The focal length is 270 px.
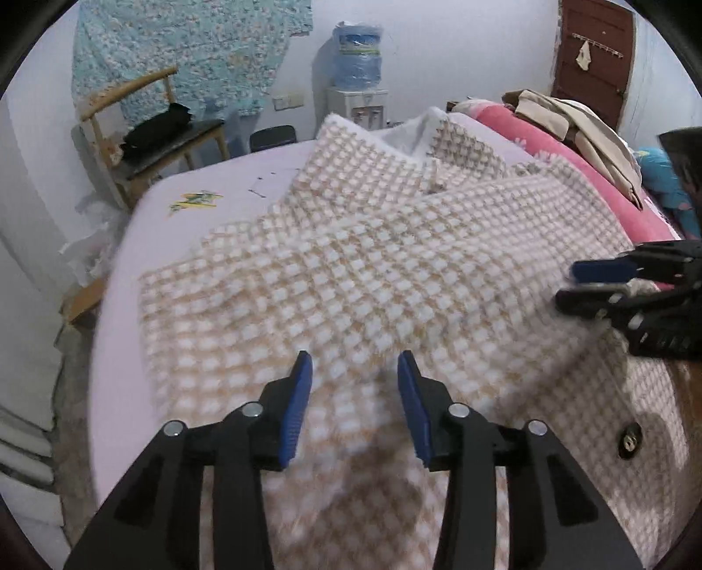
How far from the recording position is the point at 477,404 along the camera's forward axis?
0.362 ft

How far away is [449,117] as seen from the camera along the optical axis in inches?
9.58

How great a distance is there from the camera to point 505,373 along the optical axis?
11.8cm

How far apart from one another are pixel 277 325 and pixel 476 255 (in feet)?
0.40

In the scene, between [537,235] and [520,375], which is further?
[537,235]

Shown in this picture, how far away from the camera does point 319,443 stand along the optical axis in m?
0.10

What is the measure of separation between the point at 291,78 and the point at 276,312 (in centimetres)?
153.5

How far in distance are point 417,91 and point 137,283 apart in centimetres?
170.7

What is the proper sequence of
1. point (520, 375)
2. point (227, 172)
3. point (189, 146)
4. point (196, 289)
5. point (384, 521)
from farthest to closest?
point (189, 146) > point (227, 172) > point (196, 289) > point (520, 375) > point (384, 521)

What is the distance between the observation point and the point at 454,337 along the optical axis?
5.12 inches

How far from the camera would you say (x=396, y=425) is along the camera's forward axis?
0.352 feet

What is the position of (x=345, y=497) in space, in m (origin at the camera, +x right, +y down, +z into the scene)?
(-0.002, 0.086, 0.091)

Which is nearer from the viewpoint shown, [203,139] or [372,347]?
[372,347]

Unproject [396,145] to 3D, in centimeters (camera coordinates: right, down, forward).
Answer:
(5.2, -17.0, 27.1)

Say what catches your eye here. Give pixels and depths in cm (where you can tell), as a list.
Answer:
- dark button (630, 441)
- wooden chair (131, 87)
- water dispenser (358, 62)
- large checked coat (373, 263): 15.4 cm
- bed (132, 246): 21.7 cm
- pink blanket (592, 174)

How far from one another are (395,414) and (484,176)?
0.822 feet

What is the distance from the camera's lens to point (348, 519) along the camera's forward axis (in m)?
0.09

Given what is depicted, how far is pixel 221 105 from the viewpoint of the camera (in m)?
0.99
